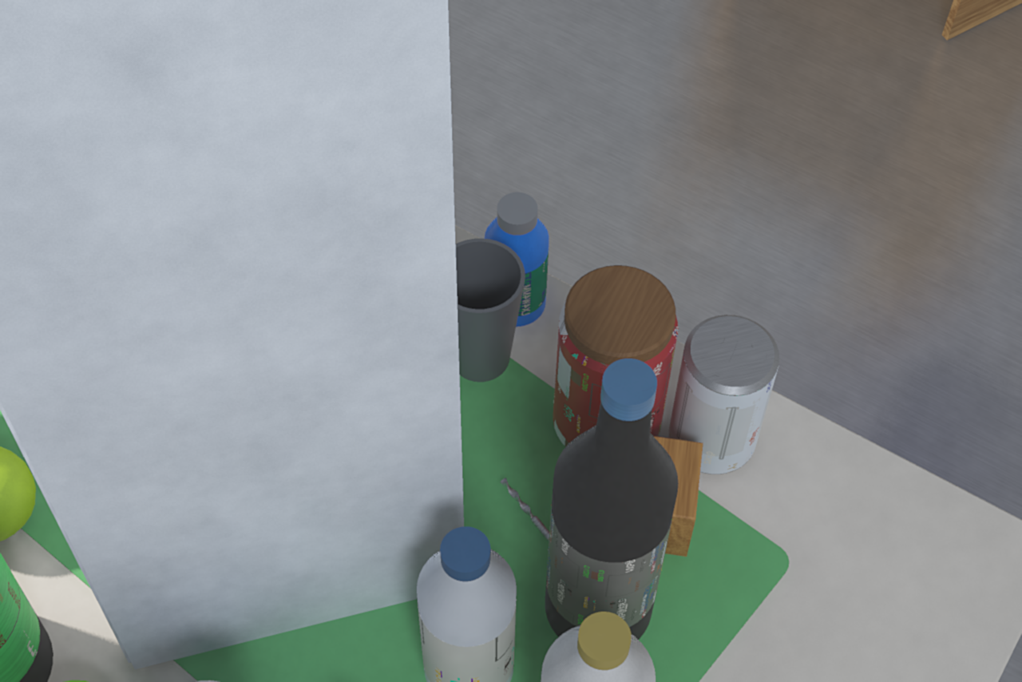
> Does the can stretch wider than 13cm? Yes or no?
no
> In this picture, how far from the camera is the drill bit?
116.3cm
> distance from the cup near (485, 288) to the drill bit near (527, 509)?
17.0cm
